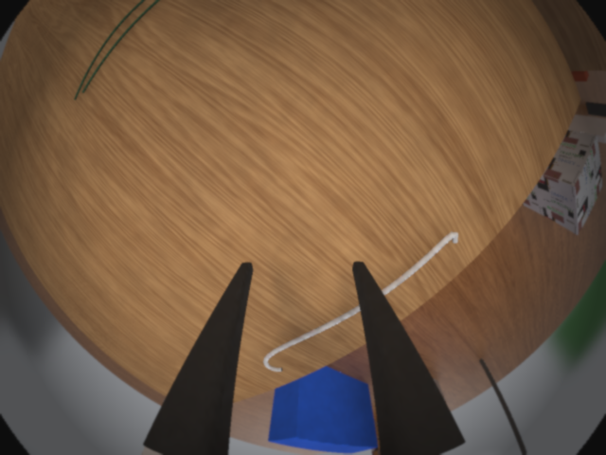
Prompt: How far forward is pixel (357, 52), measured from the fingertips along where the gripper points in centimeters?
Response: 6.5 centimeters

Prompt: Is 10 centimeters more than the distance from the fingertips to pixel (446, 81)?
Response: No

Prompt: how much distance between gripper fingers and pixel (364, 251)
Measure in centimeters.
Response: 6.1 centimeters

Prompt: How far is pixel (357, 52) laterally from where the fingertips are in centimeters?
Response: Right: 3.8 centimeters

